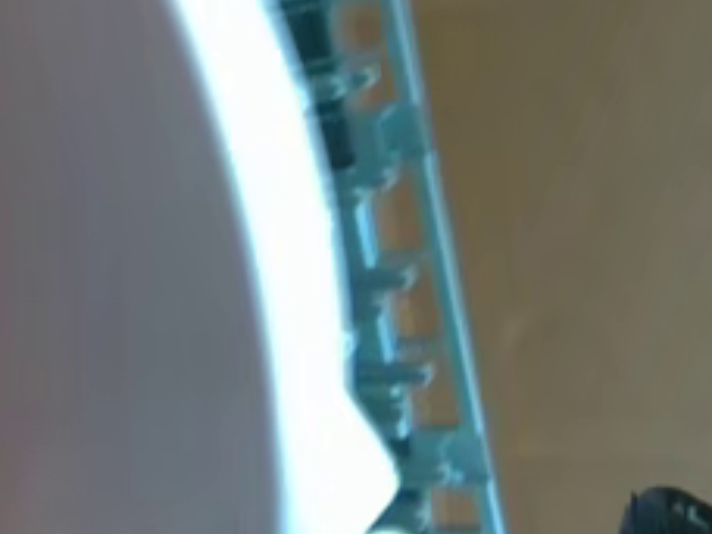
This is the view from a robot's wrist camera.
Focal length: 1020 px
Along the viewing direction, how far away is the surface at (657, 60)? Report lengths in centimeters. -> About 80.6 centimeters from the camera.
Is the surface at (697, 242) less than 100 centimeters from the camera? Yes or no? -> Yes
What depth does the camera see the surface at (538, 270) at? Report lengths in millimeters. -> That's 873 millimeters.
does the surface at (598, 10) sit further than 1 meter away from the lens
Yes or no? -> No
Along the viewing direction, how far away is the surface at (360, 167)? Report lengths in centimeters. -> Close to 58.6 centimeters.
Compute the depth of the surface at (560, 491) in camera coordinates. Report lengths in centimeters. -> That's 91.4 centimeters.
